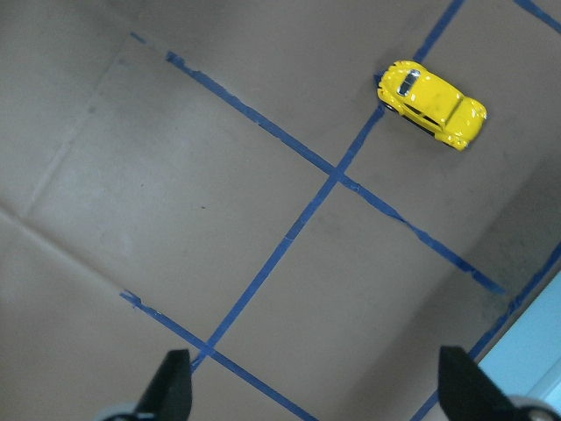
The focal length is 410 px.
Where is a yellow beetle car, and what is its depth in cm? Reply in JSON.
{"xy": [414, 92], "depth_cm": 37.5}
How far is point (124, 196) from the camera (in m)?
0.43
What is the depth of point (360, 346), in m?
0.45
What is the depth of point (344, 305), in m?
0.44
